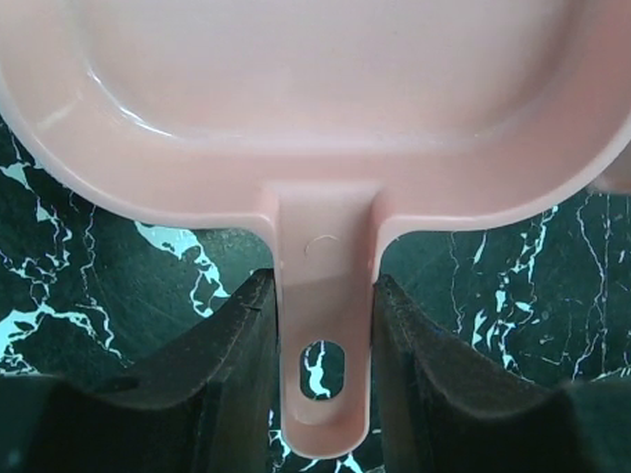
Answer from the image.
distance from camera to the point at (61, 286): 25 centimeters
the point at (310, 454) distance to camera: 16 centimeters
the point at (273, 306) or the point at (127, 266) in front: the point at (273, 306)
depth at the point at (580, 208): 34 centimeters
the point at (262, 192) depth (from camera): 13 centimeters
